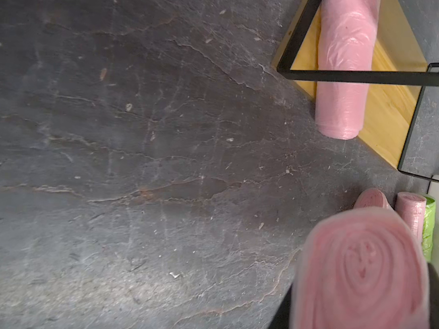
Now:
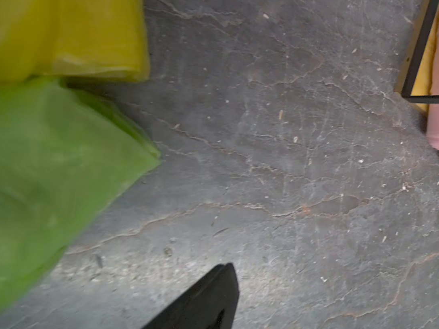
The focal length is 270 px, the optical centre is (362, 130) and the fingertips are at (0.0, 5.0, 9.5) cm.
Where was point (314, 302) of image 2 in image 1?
[159, 303]
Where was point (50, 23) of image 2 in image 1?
out of view
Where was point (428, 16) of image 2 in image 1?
out of view
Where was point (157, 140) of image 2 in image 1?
out of view
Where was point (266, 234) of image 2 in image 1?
[76, 224]
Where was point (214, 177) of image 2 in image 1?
out of view
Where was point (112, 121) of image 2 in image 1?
out of view
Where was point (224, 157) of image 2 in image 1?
out of view
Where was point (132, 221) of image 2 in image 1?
out of view
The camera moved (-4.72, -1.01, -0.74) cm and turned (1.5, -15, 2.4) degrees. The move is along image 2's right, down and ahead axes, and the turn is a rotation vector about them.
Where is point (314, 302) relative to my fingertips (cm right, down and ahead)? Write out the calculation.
Same point in image 1: (159, 303)
Lens distortion: small
Corrected for the turn = (159, 303) rotated by (-1.5, 15, -2.4) degrees = (257, 294)
Disparity in x = 257 - 314 = -57 px
Pixels from centre = 257 - 362 = -105 px
Depth = (focal length * move right - pixels from centre * move ahead) / disparity = (270 * (-4.72) - (-105) * (-0.74)) / (-57) = (-1274.4 - 77.7) / (-57) = -1352.1 / (-57) = 23.7 cm
Right of the camera: about -4.3 cm
Down from the camera: about 14.2 cm
Offset = (right, down, depth) - fingertips = (-4.3, 14.2, 23.7) - (0.0, 5.0, 9.5) = (-4.3, 9.2, 14.2) cm
Is that point where the fingertips would close? no
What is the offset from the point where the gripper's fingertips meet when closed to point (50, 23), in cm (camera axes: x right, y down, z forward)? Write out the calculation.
Same point in image 1: out of view, so can't triangulate
Depth by eye: about 9.7 cm
Right of the camera: about -11.3 cm
Down from the camera: about -3.6 cm
Offset = (right, down, depth) - fingertips = (-11.3, -3.6, 9.7) - (0.0, 5.0, 9.5) = (-11.3, -8.6, 0.2) cm
Is that point where the fingertips would close? no
